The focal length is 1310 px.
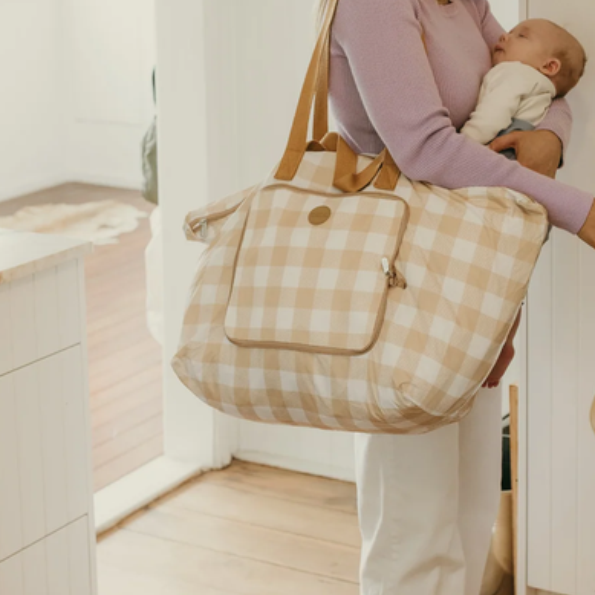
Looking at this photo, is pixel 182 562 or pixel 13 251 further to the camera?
pixel 182 562

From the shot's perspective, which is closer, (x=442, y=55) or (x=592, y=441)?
(x=442, y=55)

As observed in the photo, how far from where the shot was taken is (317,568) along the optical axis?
284 centimetres

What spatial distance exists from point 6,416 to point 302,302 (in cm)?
57

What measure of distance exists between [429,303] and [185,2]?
1.72 m

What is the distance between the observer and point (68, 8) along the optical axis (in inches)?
252

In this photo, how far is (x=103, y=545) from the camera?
2996 millimetres

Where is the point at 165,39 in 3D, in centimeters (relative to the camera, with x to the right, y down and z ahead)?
(-32, -62, 316)

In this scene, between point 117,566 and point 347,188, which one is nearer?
point 347,188

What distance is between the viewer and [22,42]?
625cm

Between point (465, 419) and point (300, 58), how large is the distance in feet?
4.47

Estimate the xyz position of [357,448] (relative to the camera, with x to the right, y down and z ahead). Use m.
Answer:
(0.09, 0.22, 1.91)

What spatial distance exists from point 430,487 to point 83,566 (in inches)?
24.7

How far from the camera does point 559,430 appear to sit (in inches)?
89.7

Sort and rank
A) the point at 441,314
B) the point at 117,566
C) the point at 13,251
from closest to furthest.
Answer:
the point at 441,314
the point at 13,251
the point at 117,566

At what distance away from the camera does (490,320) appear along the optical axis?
5.27 feet

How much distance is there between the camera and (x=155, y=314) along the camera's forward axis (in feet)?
11.8

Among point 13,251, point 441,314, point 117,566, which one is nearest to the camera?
point 441,314

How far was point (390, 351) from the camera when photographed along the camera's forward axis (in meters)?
1.59

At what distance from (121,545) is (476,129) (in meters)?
1.58

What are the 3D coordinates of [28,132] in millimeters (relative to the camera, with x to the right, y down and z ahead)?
(-1284, -791, 6313)

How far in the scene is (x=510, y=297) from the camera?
162cm

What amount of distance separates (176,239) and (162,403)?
62cm
